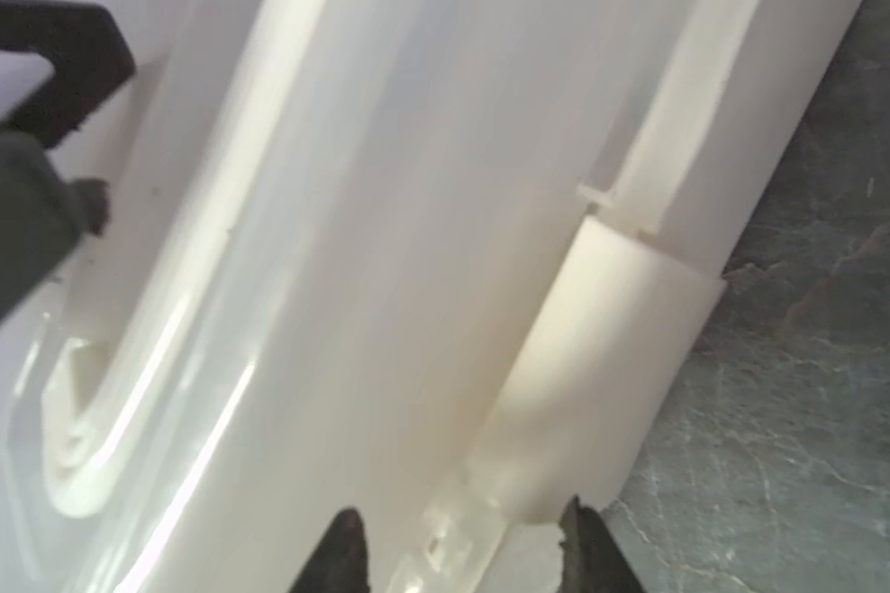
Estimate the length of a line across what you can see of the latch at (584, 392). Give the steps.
Real size ≈ 4.8 cm
Opposite edges: (521, 522), (655, 251)
Apparent size = √((655 - 521)² + (522 - 251)²) = 302 px
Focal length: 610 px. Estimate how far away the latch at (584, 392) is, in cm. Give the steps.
Depth = focal length × real size / apparent size = 610 × 4.8 / 302 = 9.7 cm
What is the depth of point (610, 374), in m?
0.102
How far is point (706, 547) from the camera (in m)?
0.151
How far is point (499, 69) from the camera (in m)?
0.086
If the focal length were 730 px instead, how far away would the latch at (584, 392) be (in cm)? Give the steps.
Depth = focal length × real size / apparent size = 730 × 4.8 / 302 = 11.6 cm
